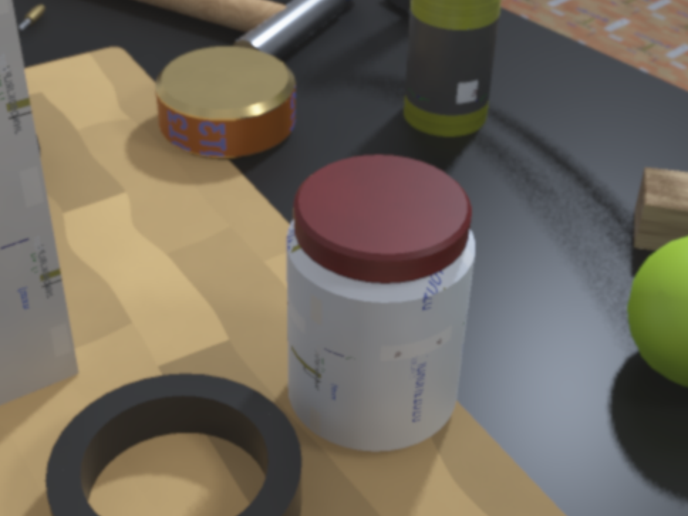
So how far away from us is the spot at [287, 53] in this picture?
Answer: 30.1 inches
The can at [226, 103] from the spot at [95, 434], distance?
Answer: 10.0 inches
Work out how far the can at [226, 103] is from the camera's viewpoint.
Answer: 25.6 inches
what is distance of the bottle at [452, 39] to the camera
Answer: 25.7 inches
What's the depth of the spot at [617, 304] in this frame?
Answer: 22.4 inches
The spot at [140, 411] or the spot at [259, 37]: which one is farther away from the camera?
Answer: the spot at [259, 37]
